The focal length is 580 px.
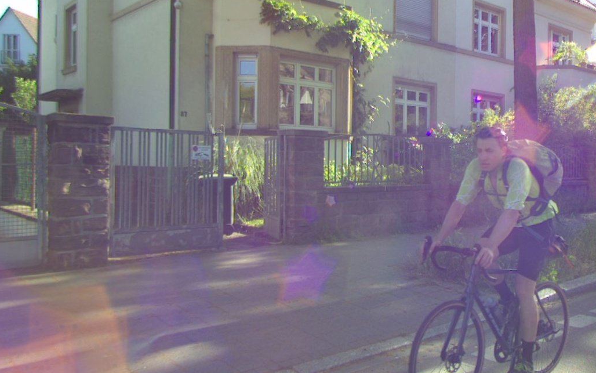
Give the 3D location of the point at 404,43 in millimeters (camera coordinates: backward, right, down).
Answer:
(-17739, 3384, -4354)

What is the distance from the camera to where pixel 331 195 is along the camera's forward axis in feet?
32.0

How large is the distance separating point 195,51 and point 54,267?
748 cm

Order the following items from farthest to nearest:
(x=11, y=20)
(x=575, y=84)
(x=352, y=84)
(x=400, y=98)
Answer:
1. (x=11, y=20)
2. (x=575, y=84)
3. (x=400, y=98)
4. (x=352, y=84)

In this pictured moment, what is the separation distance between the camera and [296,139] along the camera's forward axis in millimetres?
9306

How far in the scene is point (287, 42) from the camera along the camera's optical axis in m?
13.7

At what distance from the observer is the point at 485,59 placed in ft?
66.1

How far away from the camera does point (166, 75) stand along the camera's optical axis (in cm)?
1397

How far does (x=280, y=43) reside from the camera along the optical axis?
44.4ft

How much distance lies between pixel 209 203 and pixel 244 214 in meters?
3.47

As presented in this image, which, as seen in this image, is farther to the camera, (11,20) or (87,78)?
(11,20)

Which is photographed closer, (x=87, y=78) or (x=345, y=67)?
(x=345, y=67)

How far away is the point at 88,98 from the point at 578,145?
13.5 meters

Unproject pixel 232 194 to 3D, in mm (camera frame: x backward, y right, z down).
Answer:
(-12231, -1315, 143)

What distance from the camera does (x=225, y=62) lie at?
1358 cm

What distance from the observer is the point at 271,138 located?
10117mm

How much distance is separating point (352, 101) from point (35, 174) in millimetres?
9885

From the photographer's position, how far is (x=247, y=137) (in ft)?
44.3

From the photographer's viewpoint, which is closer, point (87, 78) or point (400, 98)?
point (87, 78)

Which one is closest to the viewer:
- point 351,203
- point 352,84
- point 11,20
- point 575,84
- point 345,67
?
point 351,203

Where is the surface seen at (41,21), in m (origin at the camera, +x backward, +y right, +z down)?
(-23.10, -9.63, -6.07)

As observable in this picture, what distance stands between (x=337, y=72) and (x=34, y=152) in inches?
310

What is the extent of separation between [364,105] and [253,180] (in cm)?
535
